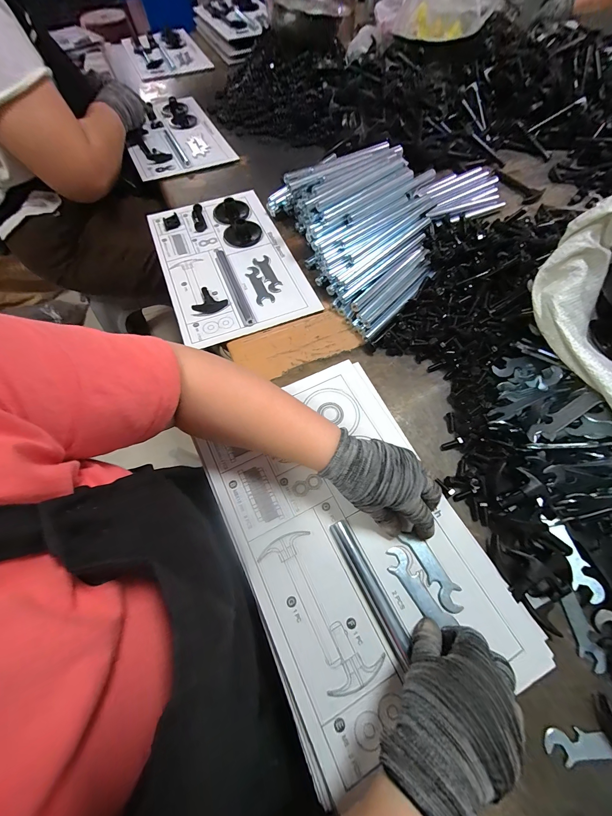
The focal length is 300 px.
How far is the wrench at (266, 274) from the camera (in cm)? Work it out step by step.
Edge pixels: (260, 260), (277, 292)
Real size across the view ~ 6.4 cm
Size in the image = sqrt((277 - 260)**2 + (292 - 260)**2) = 36 px
Depth = focal length * real size / size in the image = 300 * 6.4 / 36 = 53.3 cm
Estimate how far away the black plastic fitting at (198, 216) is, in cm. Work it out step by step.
Edge pixels: (195, 204), (202, 232)
Real size across the view ~ 5.7 cm
Size in the image = sqrt((202 - 195)**2 + (232 - 204)**2) = 29 px
Depth = focal length * real size / size in the image = 300 * 5.7 / 29 = 59.0 cm
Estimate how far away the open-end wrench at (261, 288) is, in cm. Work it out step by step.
Edge pixels: (249, 267), (263, 304)
Real size across the view ~ 6.7 cm
Size in the image = sqrt((263 - 249)**2 + (304 - 267)**2) = 40 px
Depth = focal length * real size / size in the image = 300 * 6.7 / 40 = 50.2 cm
